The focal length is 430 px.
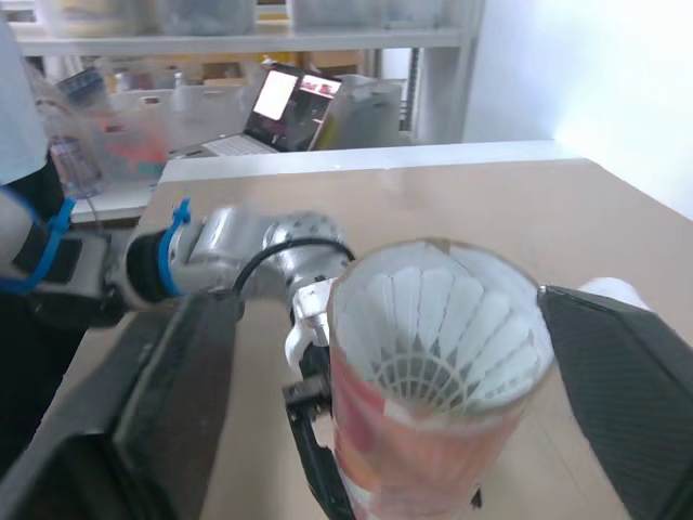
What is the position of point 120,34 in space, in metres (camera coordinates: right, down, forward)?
(-0.506, -0.508, 0.945)

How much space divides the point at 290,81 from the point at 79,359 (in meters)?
0.865

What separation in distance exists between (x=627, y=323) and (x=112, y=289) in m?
0.323

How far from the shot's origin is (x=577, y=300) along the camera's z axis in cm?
8.7

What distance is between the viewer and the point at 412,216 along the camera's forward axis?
0.591 meters

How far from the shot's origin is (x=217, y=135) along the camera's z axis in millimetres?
1164

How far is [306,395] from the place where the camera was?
0.720 feet

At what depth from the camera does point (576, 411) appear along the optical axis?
0.285 feet

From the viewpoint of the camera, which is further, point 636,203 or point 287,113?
point 287,113

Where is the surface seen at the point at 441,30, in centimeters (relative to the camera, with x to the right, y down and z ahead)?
(23.8, -58.4, 107.3)

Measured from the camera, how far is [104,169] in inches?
41.27

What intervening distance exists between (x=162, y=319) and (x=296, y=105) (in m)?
1.038

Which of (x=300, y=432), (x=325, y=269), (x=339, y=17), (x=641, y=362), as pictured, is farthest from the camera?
(x=339, y=17)

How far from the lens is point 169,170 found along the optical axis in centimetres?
73.3

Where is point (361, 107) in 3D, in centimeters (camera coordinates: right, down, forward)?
(3.4, -38.0, 105.5)

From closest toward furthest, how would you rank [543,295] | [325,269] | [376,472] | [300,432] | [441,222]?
[543,295] → [376,472] → [300,432] → [325,269] → [441,222]

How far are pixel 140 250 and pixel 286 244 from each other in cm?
11.6

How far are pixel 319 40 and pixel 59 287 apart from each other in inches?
34.67

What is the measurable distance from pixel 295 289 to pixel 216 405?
0.638ft

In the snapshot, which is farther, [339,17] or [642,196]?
[339,17]

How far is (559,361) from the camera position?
9.3 cm

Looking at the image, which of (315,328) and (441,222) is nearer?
(315,328)

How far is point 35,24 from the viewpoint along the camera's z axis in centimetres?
93.8
